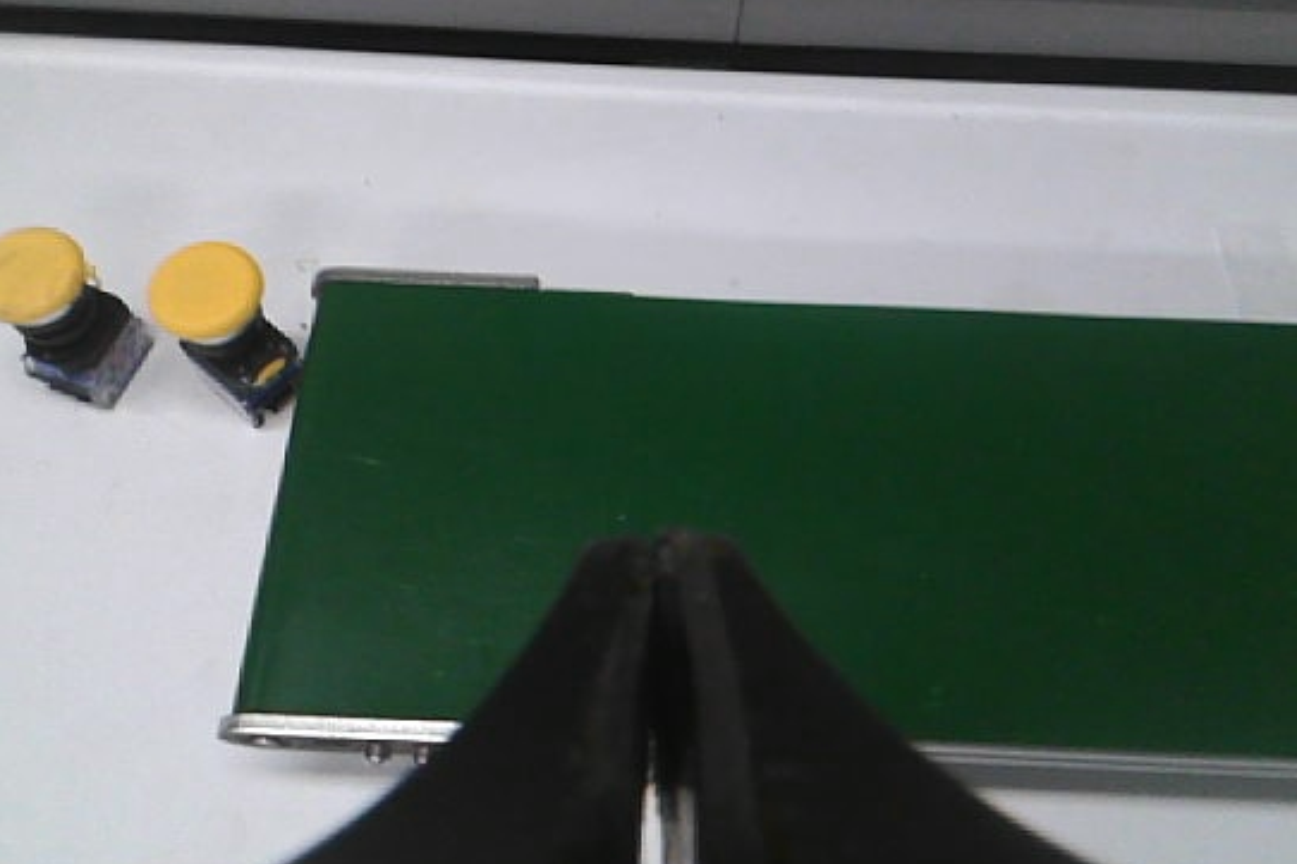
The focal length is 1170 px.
The true width of the yellow button at pixel (204, 290) is 3.7 centimeters.
The camera is separated from the yellow button at pixel (204, 290) by 39.9 centimeters.
